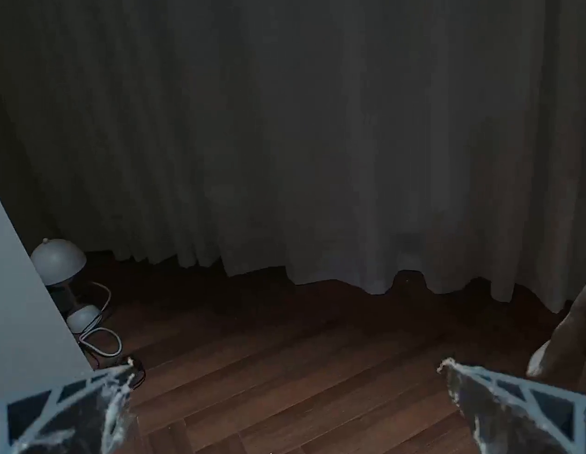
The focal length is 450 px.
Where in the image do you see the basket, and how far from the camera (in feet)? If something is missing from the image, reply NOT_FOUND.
NOT_FOUND
Is a curtain in the frame? (Y/N)
Y
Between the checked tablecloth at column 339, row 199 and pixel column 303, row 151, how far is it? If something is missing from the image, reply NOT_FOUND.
NOT_FOUND
